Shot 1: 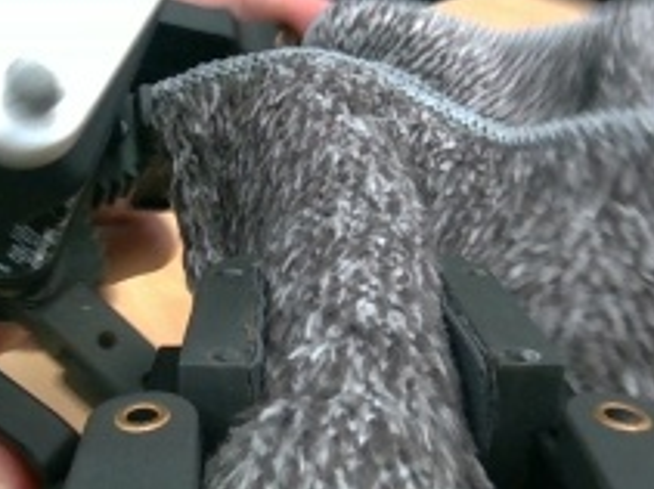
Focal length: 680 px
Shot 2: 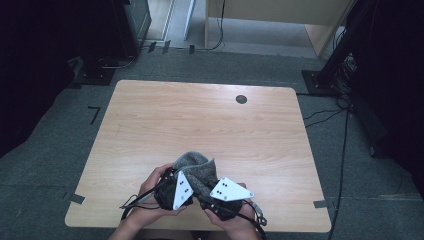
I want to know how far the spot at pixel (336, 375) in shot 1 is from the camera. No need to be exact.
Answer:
approx. 74 mm
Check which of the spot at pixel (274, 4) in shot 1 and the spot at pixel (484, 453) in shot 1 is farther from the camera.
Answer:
the spot at pixel (274, 4) in shot 1
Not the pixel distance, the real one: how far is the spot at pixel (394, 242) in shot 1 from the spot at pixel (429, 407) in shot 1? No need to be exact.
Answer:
approx. 24 mm
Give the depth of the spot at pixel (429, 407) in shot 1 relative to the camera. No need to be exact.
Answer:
approx. 73 mm
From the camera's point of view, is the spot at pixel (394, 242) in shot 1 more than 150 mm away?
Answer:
no
